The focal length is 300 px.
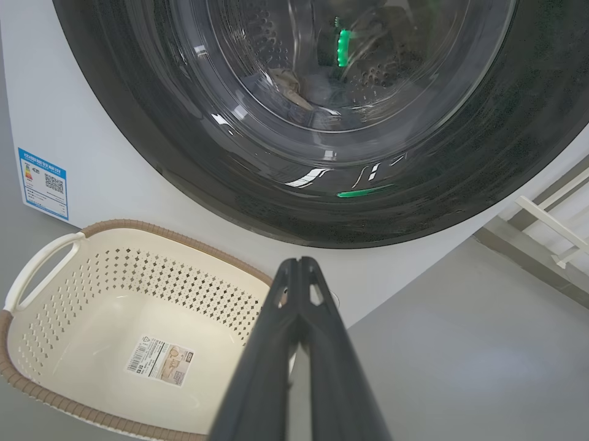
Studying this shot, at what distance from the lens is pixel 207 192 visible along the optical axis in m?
0.339

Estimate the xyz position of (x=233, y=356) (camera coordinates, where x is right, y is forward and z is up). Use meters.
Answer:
(-0.089, 0.444, -0.200)

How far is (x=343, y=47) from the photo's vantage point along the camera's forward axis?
281mm

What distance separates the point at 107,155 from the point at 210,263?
0.183 metres

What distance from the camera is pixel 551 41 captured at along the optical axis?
7.99 inches

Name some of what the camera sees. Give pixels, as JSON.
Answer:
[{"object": "clothes", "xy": [290, 86]}]

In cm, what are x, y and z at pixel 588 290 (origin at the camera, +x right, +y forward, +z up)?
(118.2, 111.4, -28.3)

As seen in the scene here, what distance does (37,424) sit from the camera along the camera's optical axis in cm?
30.2

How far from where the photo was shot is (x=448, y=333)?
0.717 meters

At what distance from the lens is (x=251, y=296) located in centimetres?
42.5

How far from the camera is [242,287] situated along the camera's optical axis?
1.393 feet

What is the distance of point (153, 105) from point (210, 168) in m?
0.079

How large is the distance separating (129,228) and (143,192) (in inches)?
1.93

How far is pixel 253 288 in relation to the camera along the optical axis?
1.378 feet

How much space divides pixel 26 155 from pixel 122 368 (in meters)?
0.289

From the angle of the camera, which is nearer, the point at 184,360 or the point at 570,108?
the point at 570,108

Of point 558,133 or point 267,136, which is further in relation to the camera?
point 267,136
